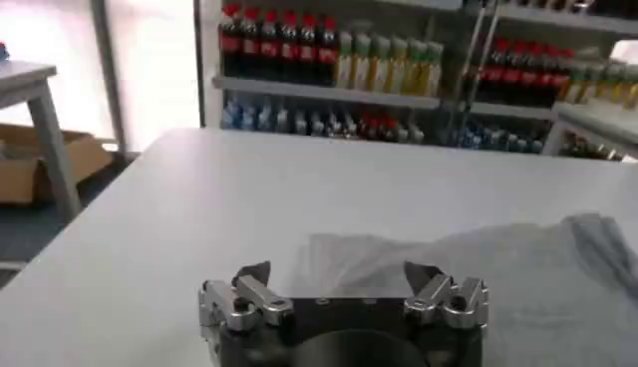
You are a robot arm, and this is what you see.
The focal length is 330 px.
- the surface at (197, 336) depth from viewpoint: 0.219 m
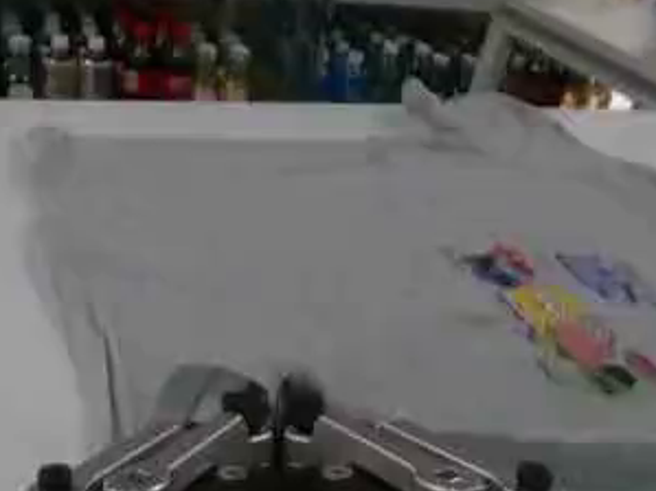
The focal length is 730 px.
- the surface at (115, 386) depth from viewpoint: 0.341 m
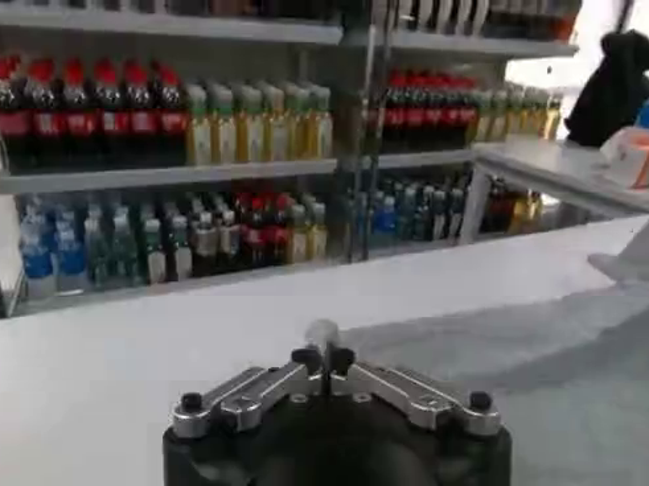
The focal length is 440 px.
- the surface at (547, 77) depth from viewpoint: 1.793 m
